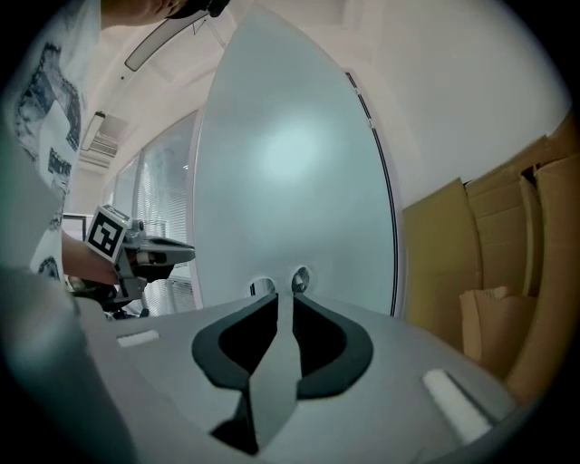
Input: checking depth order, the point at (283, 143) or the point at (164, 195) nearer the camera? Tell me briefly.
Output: The point at (283, 143) is closest.
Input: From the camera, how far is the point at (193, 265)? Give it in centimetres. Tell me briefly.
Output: About 82.7 cm.
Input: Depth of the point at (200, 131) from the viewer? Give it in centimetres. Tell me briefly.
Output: 86.1 cm.
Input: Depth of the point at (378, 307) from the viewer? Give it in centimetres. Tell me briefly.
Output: It's roughly 62.8 cm from the lens.
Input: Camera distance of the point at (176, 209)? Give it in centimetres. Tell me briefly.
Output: Roughly 87.8 cm from the viewpoint.
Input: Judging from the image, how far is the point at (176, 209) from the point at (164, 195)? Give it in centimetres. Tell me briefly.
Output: About 23.6 cm, straight-line.
